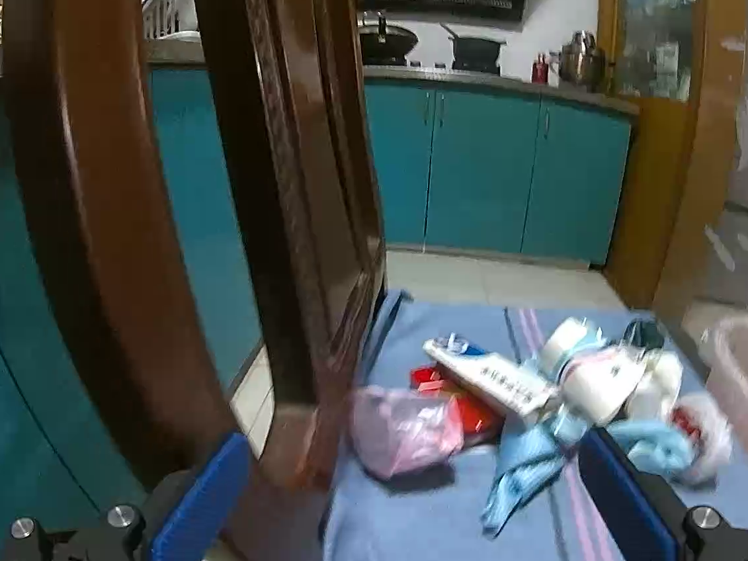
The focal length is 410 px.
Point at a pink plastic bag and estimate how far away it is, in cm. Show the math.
Position in the image: (400, 431)
Edge pixels: (351, 432), (462, 432)
Size in pixels = 462 − 351 = 111 px
Physical size ≈ 8.2 cm
Distance = focal length × physical size ÷ size in pixels = 410 × 8.2 ÷ 111 = 30.3 cm
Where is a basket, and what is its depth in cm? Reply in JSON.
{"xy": [168, 10], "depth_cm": 55.0}
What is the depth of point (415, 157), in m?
1.550
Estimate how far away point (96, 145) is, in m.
0.069
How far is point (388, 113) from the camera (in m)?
1.459
